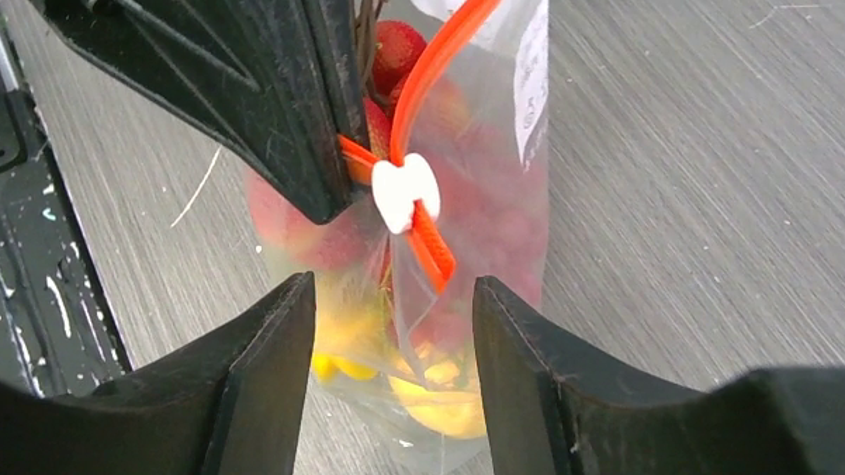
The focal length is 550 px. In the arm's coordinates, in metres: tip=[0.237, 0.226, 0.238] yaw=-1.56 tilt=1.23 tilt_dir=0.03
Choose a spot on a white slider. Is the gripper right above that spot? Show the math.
White slider: pixel (397, 186)
Where the gripper would land: (416, 368)
Error right in the picture ≈ 0.004 m
Error up in the picture ≈ 0.011 m
Picture right, in the arm's axes = (cos(yaw), sin(yaw)) = (cos(-1.56), sin(-1.56)) = (0.011, -1.000)
Picture up, in the arm's axes = (-sin(yaw), cos(yaw)) = (1.000, 0.011)
Move = error right × picture right + error up × picture up = 0.004 × (0.011, -1.000) + 0.011 × (1.000, 0.011) = (0.011, -0.004) m
Target = tip + move = (0.237, 0.226) + (0.011, -0.004) = (0.248, 0.222) m
Distance to move = √(0.011² + (-0.004)²) = 0.012 m
Lined up (within 0.02 m)? 0.012 < 0.02, so yes
